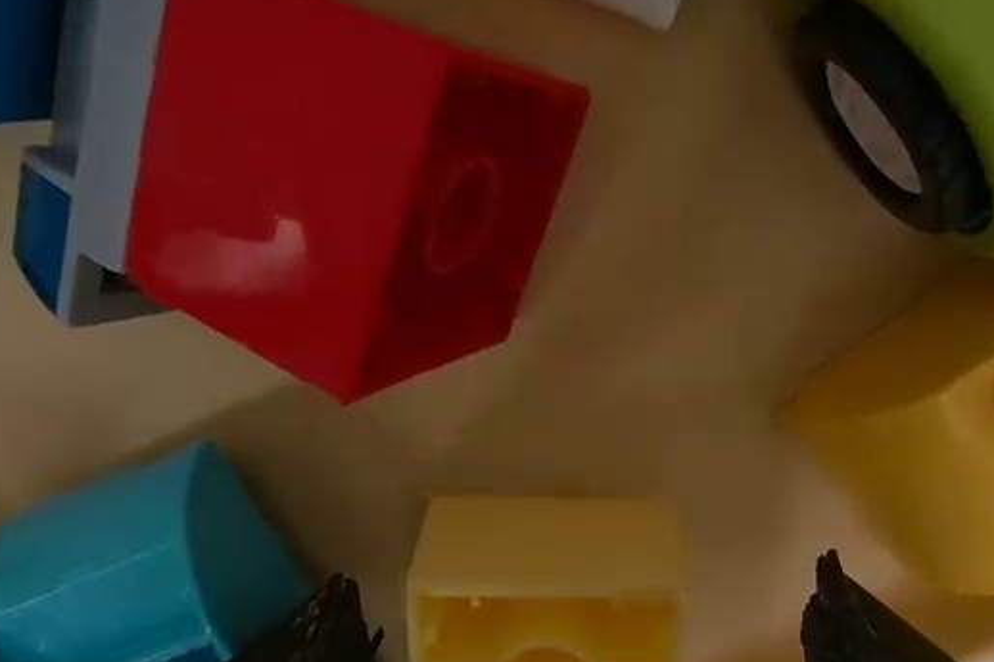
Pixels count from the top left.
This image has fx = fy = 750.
You point straight at the red block at <304, 189> after moving 24 mm to the left and 56 mm up.
The horizontal offset in the image from the tool tip to the teal block at <135, 593> is 52 mm to the left.
With respect to the gripper tips, the lateral displacement of the yellow block at <545, 647> is 3 mm to the left.
To bring the jaws onto the teal block at <135, 593> vertically in the wrist view, the gripper should travel 8 mm up.
